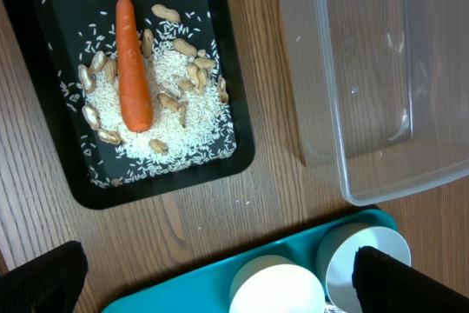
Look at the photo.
How far do the arm's fingertips sit from the black tray near (29, 12)?
It measures 29.4 cm.
How far do the arm's fingertips sit from the carrot?
It measures 21.0 cm.
How far do the arm's fingertips sit from the teal tray near (195, 292)?
It measures 29.4 cm.
